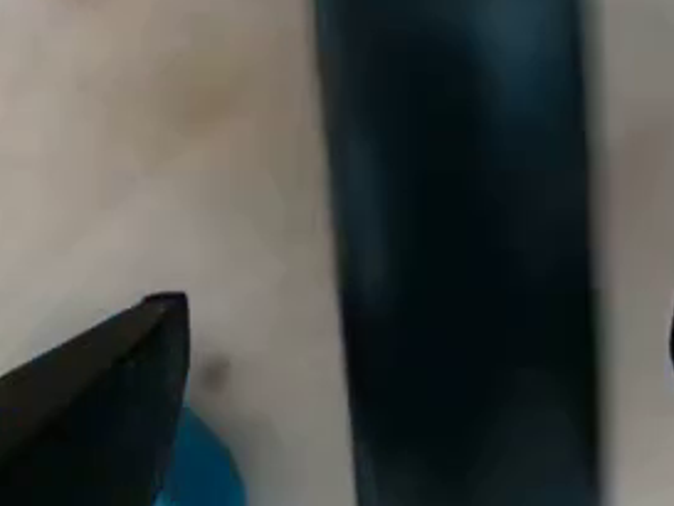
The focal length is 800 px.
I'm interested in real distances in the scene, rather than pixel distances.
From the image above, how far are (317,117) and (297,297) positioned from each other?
3.3cm

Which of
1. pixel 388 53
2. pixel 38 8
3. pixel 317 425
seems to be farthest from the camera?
pixel 317 425

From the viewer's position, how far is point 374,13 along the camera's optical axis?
93 mm

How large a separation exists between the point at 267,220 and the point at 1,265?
0.161ft

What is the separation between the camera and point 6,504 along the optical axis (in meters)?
0.06

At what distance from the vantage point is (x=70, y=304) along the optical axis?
148 mm

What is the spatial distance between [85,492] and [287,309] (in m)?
0.07

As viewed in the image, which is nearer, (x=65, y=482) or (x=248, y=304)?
(x=65, y=482)

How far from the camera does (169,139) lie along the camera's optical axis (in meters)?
0.14

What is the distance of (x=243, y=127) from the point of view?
0.442ft

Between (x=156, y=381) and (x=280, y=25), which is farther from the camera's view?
(x=280, y=25)

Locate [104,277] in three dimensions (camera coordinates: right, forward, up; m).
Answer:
(-0.042, 0.146, -0.004)

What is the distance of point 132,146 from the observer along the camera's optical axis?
0.448 ft

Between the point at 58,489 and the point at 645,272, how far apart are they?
10.8 centimetres

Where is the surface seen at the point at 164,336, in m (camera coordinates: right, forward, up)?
(-0.020, 0.096, -0.010)

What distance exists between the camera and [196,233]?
142 mm

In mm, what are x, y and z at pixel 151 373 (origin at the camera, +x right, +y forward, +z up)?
(-21, 92, -13)

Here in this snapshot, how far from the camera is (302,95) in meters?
0.13

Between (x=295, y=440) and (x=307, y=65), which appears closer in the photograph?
(x=307, y=65)

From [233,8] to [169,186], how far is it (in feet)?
0.11

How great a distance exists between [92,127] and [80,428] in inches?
2.87

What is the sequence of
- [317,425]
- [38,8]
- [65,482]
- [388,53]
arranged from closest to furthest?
[65,482]
[388,53]
[38,8]
[317,425]

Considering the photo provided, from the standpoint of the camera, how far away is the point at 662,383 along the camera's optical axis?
0.15m
